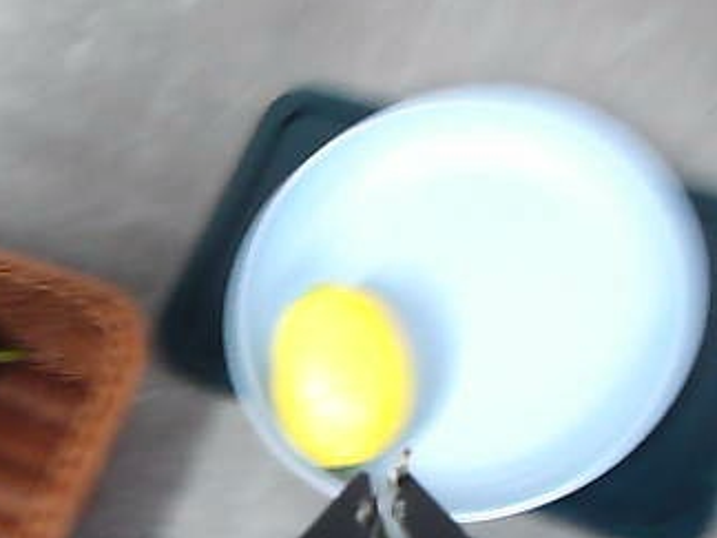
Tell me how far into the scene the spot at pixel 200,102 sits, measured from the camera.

It's roughly 53.6 centimetres from the lens.

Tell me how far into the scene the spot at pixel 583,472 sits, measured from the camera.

It's roughly 38.5 centimetres from the lens.

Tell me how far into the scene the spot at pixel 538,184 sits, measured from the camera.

It's roughly 45.8 centimetres from the lens.

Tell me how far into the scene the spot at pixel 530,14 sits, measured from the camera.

It's roughly 51.7 centimetres from the lens.

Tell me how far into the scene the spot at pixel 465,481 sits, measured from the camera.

It's roughly 40.8 centimetres from the lens.

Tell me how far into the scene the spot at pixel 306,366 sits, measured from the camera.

It's roughly 39.2 centimetres from the lens.

